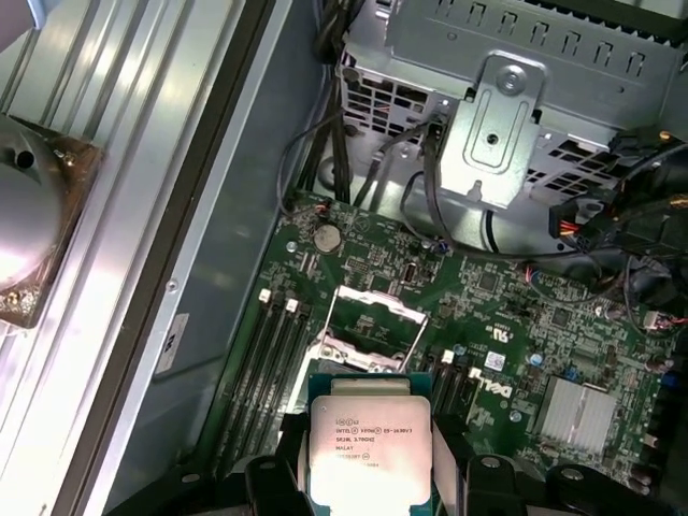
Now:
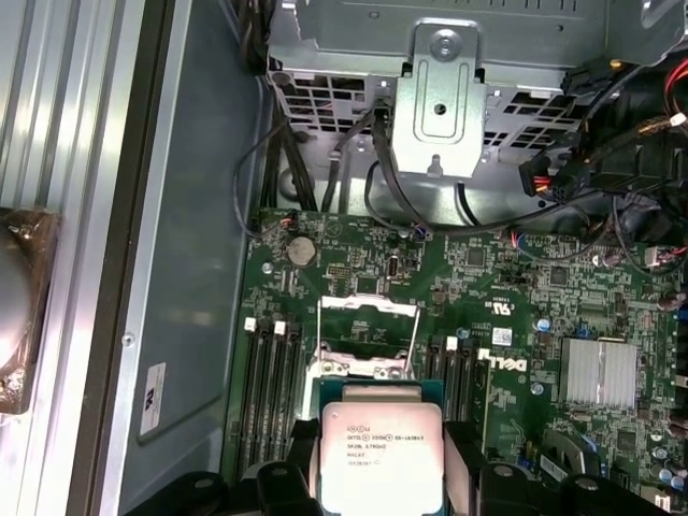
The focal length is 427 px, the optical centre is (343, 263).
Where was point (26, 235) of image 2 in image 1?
[69, 162]
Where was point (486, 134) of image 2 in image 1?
[528, 172]
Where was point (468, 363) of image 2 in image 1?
[457, 378]
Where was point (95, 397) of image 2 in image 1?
[131, 329]
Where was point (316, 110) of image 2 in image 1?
[373, 110]
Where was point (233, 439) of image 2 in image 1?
[224, 398]
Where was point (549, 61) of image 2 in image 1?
[604, 119]
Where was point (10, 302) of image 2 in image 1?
[40, 222]
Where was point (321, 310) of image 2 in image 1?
[337, 298]
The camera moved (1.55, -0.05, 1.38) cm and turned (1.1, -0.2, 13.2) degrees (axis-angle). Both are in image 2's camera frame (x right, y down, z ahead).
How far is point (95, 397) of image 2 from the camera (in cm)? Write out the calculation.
In image 1: (131, 329)
Lens distortion: small
Corrected for the turn = (131, 329) rotated by (-1.1, 0.2, -13.2) degrees = (154, 384)
Parallax in x = 154 - 95 = 59 px
Pixels from centre = 154 - 343 = -189 px
Depth = (focal length · move right - pixels from centre · move ahead) / parallax = (427 · 1.55 - (-189) · 1.38) / 59 = (661.85 - (-260.82)) / 59 = 922.67 / 59 = 15.6 cm
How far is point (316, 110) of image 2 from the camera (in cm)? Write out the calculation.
In image 1: (373, 110)
Lens distortion: small
Corrected for the turn = (373, 110) rotated by (-1.1, 0.2, -13.2) degrees = (340, 116)
Parallax in x = 340 - 316 = 24 px
Pixels from centre = 340 - 343 = -3 px
Depth = (focal length · move right - pixels from centre · move ahead) / parallax = (427 · 1.55 - (-3) · 1.38) / 24 = (661.85 - (-4.14)) / 24 = 665.99 / 24 = 27.7 cm
